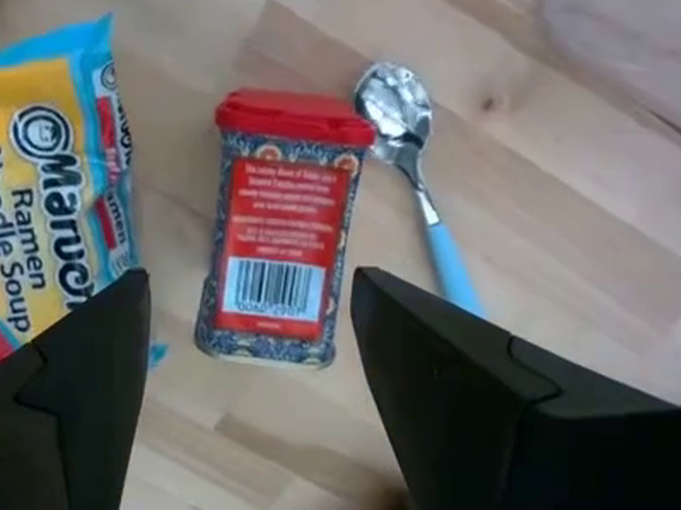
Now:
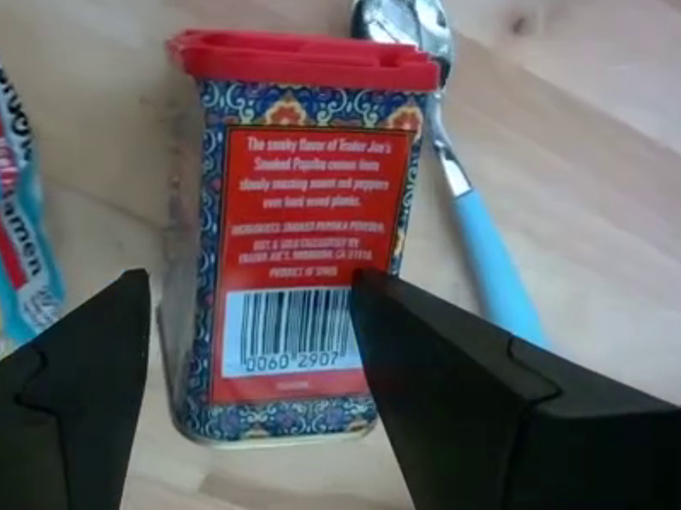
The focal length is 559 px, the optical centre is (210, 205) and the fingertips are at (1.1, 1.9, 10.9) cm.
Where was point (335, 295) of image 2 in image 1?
[299, 270]
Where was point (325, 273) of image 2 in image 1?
[293, 254]
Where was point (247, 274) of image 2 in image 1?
[242, 247]
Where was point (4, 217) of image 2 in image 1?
[106, 201]
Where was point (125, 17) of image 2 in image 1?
[206, 75]
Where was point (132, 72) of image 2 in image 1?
[204, 111]
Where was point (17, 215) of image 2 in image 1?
[114, 201]
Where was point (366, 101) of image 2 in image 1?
[319, 149]
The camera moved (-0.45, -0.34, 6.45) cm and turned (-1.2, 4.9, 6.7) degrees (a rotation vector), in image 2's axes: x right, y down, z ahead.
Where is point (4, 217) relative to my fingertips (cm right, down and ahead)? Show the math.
In image 1: (106, 201)
Lens distortion: small
Corrected for the turn = (106, 201) rotated by (1.2, -4.9, -6.7) degrees = (55, 204)
Shift in x = 55 - 4 = 51 px
Pixels from centre = 55 - 210 = -155 px
Depth = (focal length · move right - pixels from centre · move ahead) / shift = (559 · (-0.45) - (-155) · 6.45) / 51 = (-251.55 - (-999.75)) / 51 = 748.2 / 51 = 14.7 cm
Right of the camera = (x - centre x) · depth / focal length = (4 - 210) · 14.7 / 559 = -5.4 cm
Down from the camera = (y - centre y) · depth / focal length = (217 - 205) · 14.7 / 559 = 0.3 cm
From the fingertips = (right, down, depth) - fingertips = (-5.4, 0.3, 14.7) - (1.1, 1.9, 10.9) = (-6.5, -1.6, 3.8) cm
If I closed now, would that point be between the fingertips? no
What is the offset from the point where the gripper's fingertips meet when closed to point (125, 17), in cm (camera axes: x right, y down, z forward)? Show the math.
In image 1: (206, 75)
Lens distortion: small
Corrected for the turn = (206, 75) rotated by (1.2, -4.9, -6.7) degrees = (142, 66)
Shift in y = 66 - 17 = 49 px
Pixels from centre = 66 - 205 = -139 px
Depth = (focal length · move down - pixels from centre · move ahead) / shift = (559 · (-0.34) - (-139) · 6.45) / 49 = (-190.06 - (-896.55)) / 49 = 706.49 / 49 = 14.4 cm
Right of the camera = (x - centre x) · depth / focal length = (125 - 210) · 14.4 / 559 = -2.2 cm
Down from the camera = (y - centre y) · depth / focal length = (17 - 205) · 14.4 / 559 = -4.8 cm
From the fingertips = (right, down, depth) - fingertips = (-2.2, -4.8, 14.4) - (1.1, 1.9, 10.9) = (-3.3, -6.7, 3.5) cm
If I closed now, would that point be between the fingertips? no
